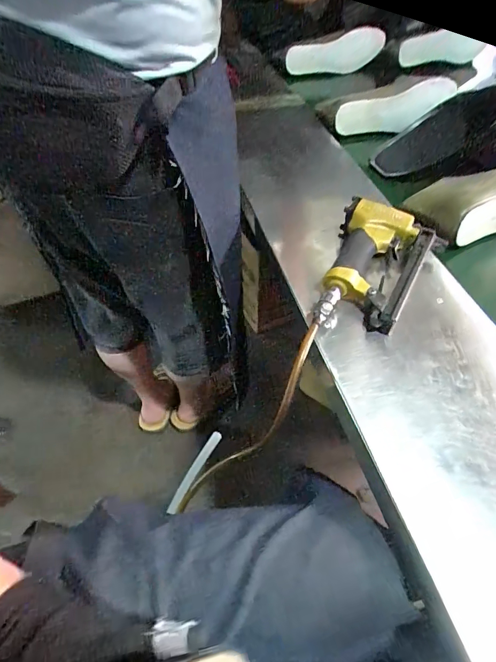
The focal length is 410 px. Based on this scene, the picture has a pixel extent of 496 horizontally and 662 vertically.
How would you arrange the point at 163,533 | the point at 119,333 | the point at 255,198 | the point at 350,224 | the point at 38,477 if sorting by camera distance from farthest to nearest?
the point at 38,477 → the point at 255,198 → the point at 119,333 → the point at 350,224 → the point at 163,533

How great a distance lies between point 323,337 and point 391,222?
0.634 feet

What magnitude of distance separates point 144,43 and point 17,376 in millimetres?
1061

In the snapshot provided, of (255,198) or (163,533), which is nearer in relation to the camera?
(163,533)

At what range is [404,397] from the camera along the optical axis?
0.444 meters

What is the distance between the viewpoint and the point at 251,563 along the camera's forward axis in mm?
362

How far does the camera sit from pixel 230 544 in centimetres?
37.6

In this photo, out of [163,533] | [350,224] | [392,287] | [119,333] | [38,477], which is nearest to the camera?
[163,533]

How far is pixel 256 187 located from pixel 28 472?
0.994 meters

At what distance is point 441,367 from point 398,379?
5.3 cm

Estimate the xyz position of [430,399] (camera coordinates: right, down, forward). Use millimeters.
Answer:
(196, 74, 440)

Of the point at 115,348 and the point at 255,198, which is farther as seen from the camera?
the point at 255,198

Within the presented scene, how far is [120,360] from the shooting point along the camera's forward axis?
919 millimetres

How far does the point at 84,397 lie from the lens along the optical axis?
3.876ft

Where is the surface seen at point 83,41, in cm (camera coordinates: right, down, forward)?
(-16.6, -29.1, 41.3)

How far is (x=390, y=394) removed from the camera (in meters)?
0.446

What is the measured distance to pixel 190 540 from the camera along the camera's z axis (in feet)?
1.249

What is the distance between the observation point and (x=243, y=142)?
36.11 inches

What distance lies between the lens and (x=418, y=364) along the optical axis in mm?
467

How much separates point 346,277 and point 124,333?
0.516m

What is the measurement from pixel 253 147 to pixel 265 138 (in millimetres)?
41

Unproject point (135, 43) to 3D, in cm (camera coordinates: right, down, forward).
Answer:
(-11.0, -28.2, 40.2)

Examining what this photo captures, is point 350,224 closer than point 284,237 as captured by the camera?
Yes
